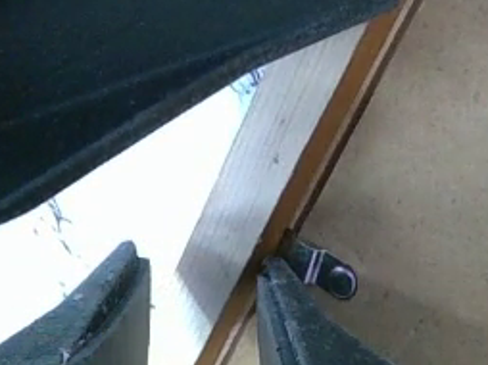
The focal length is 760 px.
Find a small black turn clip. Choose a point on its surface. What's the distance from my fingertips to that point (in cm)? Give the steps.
Where the fingertips would meet: pixel (201, 277), depth ≈ 14.9 cm
Small black turn clip: pixel (325, 273), depth ≈ 14.2 cm
Forward = object depth − fingertip depth = 14.2 − 14.9 = -0.7 cm
Right of the fingertips ≈ 2.4 cm
Down from the fingertips ≈ -0.2 cm
Distance = √(forward² + right² + down²) = √((-0.7)² + 2.4² + (-0.2)²) = 2.5 cm
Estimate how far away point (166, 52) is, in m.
0.096
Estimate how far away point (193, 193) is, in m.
0.180
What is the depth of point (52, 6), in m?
0.085
